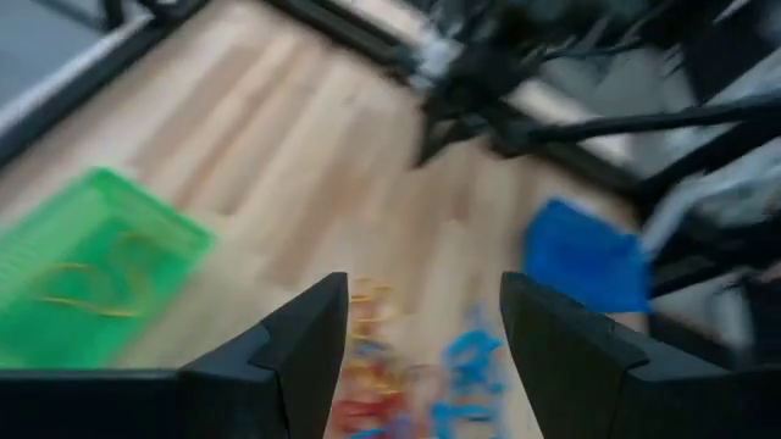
how far forward must the claw go to be level with the green basket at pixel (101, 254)
Report lengths in meters. Number only. 0.211
If the gripper were to line up with the green basket, would it shift left or right? left
